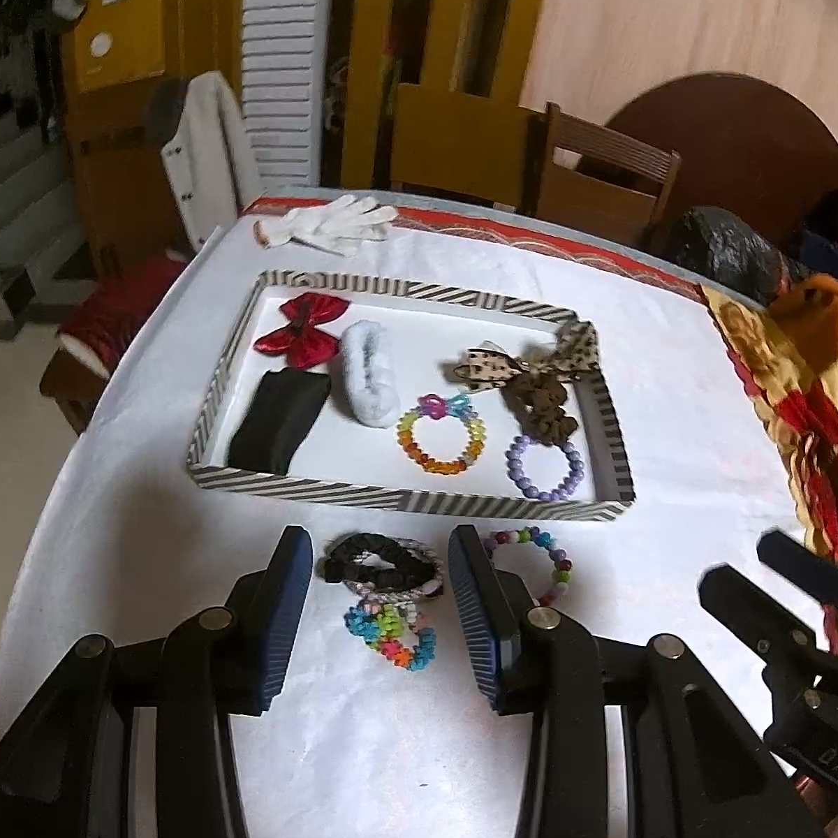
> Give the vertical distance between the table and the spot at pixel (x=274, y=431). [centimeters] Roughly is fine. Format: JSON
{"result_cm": 3}
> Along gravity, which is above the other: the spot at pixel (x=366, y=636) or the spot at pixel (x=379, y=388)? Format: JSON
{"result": "spot at pixel (x=379, y=388)"}
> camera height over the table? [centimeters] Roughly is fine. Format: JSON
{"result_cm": 28}
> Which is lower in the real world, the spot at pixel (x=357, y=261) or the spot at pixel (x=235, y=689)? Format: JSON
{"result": "spot at pixel (x=357, y=261)"}
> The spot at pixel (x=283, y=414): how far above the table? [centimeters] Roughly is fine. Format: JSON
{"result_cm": 3}
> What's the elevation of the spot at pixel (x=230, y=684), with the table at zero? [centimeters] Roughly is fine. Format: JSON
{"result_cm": 20}
